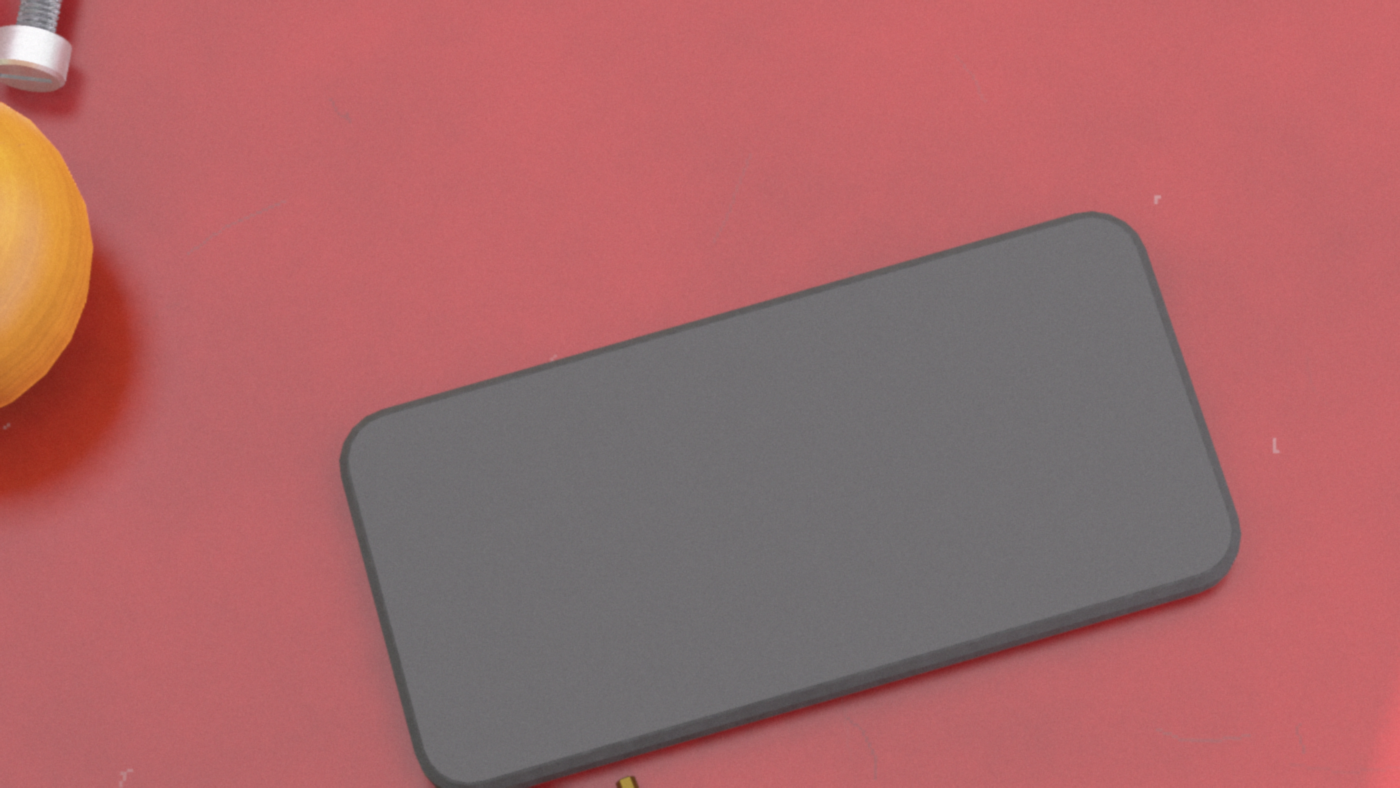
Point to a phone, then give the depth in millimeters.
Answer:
(786, 504), 683 millimeters

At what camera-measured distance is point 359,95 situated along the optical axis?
2.358 ft

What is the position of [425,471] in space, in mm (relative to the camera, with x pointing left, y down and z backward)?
(51, 14, -687)

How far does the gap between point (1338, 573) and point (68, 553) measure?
0.24 m

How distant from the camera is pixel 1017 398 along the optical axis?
0.69 meters

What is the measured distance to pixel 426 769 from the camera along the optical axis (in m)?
0.67

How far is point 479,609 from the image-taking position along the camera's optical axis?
67.9 centimetres

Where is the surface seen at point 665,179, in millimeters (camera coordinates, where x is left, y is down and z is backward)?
(7, -42, -711)

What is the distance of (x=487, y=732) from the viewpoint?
2.204 feet

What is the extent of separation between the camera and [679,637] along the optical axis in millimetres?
676

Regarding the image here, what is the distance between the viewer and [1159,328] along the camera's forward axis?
0.69 m

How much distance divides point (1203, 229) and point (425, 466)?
156 mm

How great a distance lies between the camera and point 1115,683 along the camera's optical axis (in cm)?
67.9

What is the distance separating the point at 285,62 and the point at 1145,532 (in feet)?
0.63
